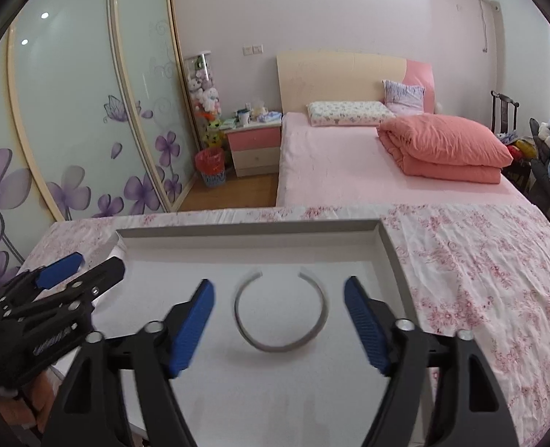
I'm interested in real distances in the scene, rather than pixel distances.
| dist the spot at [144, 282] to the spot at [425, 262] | 309 mm. |
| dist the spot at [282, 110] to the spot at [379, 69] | 990 mm. |
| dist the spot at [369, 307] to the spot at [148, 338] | 88 mm. |
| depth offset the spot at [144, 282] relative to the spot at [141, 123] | -995 mm. |
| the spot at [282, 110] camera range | 1867 mm. |
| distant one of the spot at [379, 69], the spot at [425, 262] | The spot at [379, 69]. |
